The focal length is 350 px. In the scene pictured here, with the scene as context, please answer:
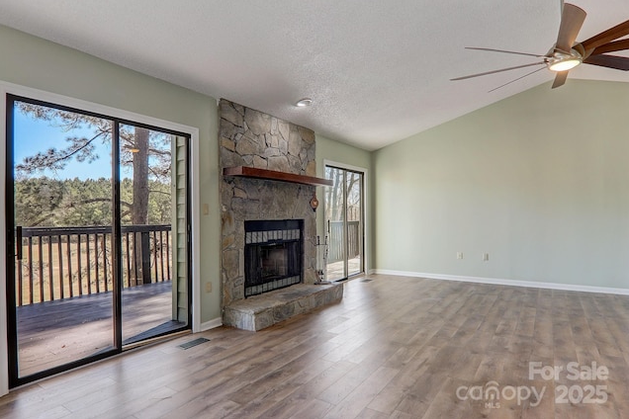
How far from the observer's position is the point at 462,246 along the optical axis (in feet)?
21.0

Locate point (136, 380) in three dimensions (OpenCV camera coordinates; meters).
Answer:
(-1.32, 1.27, 2.62)

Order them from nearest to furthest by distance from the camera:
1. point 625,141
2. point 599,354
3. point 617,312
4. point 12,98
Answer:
1. point 12,98
2. point 599,354
3. point 617,312
4. point 625,141

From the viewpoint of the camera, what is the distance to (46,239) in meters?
2.79

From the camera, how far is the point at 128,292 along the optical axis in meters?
3.33

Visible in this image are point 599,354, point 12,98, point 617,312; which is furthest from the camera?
point 617,312

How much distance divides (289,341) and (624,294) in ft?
17.0

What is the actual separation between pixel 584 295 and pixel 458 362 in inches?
142

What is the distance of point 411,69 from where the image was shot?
4.09 m

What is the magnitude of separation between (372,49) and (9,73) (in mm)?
2967

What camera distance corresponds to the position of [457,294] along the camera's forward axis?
5314 millimetres

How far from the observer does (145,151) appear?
137 inches

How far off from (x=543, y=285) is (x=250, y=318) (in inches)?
192

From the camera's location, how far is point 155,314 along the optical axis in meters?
3.77

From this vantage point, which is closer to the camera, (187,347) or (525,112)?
(187,347)

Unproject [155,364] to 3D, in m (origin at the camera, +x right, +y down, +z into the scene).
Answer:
(-1.32, 1.28, 2.92)

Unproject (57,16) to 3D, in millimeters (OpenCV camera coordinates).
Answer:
(-1729, -1303, 2372)

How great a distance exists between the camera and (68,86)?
9.07 ft

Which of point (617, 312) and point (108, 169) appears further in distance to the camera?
point (617, 312)

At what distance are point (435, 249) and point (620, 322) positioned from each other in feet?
9.78

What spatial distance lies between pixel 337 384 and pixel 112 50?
123 inches

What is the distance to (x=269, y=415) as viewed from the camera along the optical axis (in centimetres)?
215
